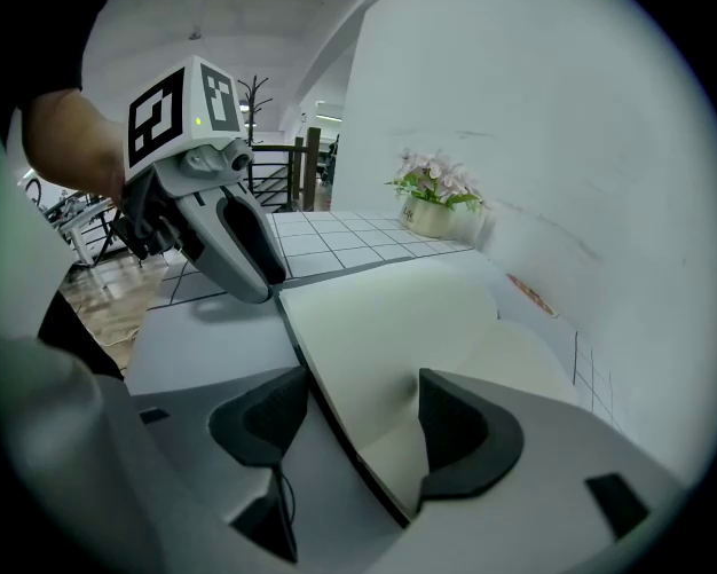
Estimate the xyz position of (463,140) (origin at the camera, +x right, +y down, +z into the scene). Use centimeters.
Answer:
(29.9, -41.6, 35.6)

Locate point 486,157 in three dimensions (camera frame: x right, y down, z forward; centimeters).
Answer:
(33.0, -33.3, 32.1)

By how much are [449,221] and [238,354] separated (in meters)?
0.47

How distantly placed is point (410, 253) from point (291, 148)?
2.42 m

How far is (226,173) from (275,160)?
2.88m

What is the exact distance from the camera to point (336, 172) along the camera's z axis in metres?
1.14

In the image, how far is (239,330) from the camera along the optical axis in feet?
0.42

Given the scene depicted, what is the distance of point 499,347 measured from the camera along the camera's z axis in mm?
129

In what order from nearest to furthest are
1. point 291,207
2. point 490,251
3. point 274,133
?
1. point 490,251
2. point 291,207
3. point 274,133

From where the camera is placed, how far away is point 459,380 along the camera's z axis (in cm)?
6.6

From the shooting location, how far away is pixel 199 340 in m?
0.11

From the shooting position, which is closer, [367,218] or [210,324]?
[210,324]

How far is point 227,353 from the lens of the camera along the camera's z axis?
112mm

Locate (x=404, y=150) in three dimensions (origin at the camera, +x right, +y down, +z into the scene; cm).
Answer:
(10.8, -31.5, 33.1)

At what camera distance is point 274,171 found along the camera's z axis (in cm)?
222.9

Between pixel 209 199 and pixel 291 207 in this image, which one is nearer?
pixel 209 199

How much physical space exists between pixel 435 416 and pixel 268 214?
43.0 centimetres

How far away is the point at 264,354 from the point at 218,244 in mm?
88

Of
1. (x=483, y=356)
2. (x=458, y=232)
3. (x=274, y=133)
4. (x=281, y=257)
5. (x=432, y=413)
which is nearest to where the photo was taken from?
(x=432, y=413)

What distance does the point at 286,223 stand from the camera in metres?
0.32

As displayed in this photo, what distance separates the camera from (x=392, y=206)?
2.229 ft

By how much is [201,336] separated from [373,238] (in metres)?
0.30
